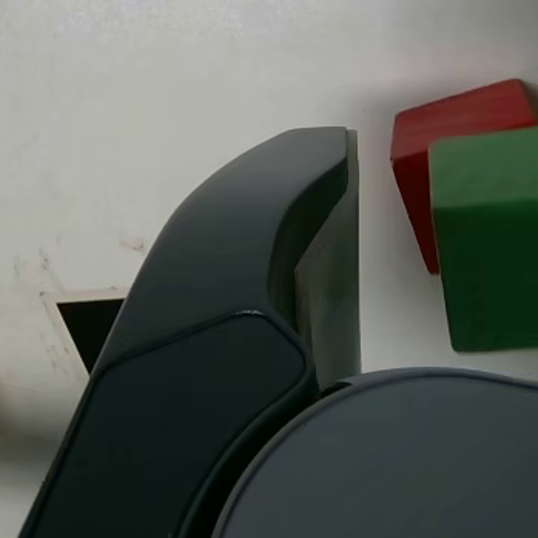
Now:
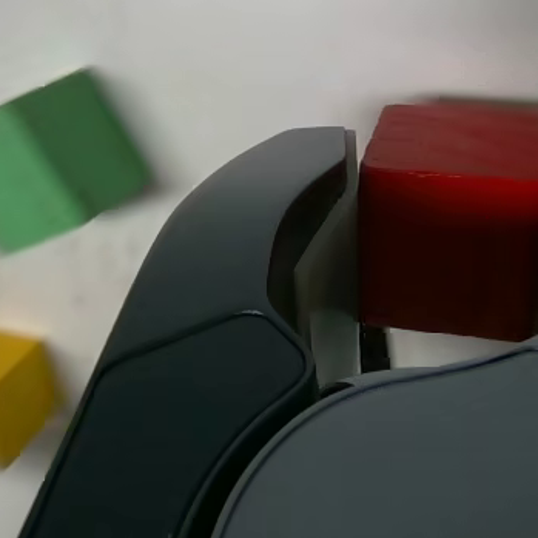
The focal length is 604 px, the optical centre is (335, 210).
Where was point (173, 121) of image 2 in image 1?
[75, 144]
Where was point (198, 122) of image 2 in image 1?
[98, 144]
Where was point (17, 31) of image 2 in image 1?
out of view
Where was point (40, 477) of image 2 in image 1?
out of view
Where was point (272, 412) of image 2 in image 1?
on the gripper
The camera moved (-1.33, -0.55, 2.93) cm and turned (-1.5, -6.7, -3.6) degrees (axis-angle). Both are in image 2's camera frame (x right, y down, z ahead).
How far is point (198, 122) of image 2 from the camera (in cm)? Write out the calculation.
In image 1: (98, 144)
Lens distortion: small
Without the rotation = (98, 144) rotated by (1.5, 6.7, 3.6) degrees = (180, 119)
Disparity in x = 180 - 198 = -18 px
Pixels from centre = 180 - 335 = -155 px
Depth = (focal length * move right - pixels from centre * move ahead) / disparity = (604 * (-1.33) - (-155) * 2.93) / (-18) = (-803.32 - (-454.15)) / (-18) = -349.17 / (-18) = 19.4 cm
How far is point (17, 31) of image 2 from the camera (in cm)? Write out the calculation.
In image 1: out of view, so can't triangulate
Estimated depth ≈ 18.5 cm
